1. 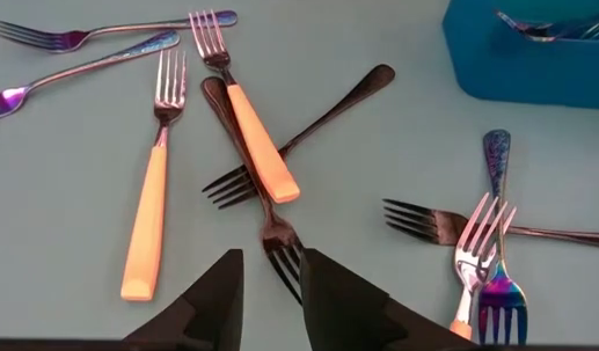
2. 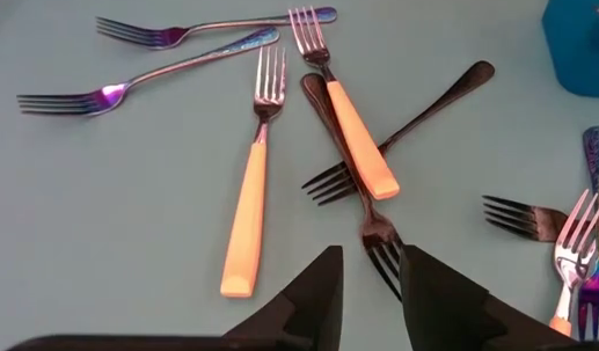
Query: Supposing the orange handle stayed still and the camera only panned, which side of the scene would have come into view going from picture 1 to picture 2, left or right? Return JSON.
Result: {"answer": "left"}
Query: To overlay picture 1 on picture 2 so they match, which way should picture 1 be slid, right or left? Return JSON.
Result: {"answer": "right"}
